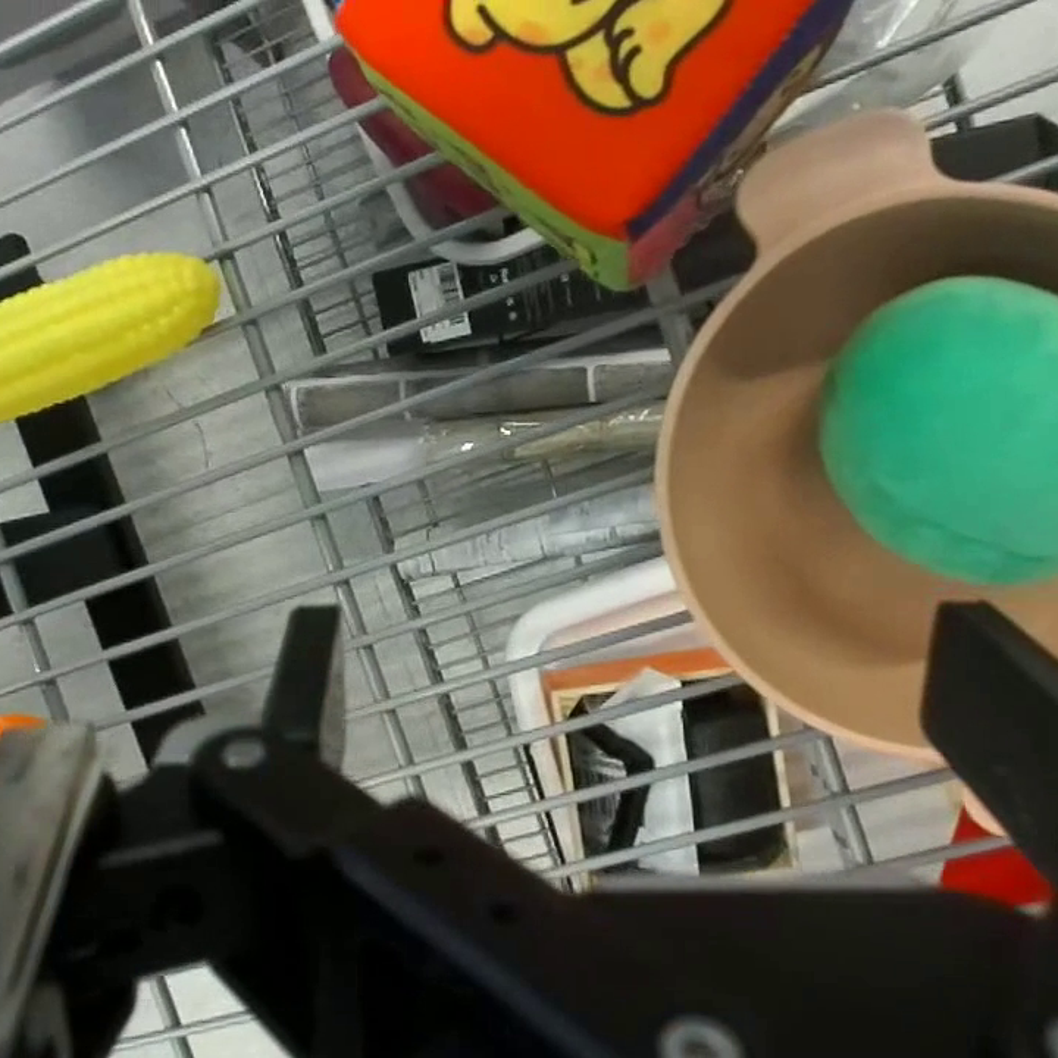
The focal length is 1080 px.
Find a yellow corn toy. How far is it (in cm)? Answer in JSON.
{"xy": [77, 335], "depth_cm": 29.1}
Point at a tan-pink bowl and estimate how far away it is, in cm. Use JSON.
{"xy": [772, 573], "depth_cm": 27.5}
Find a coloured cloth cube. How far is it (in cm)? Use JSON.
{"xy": [598, 132], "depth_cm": 20.8}
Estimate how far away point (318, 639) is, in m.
0.15
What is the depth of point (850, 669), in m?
0.26
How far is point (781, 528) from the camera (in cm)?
27.9
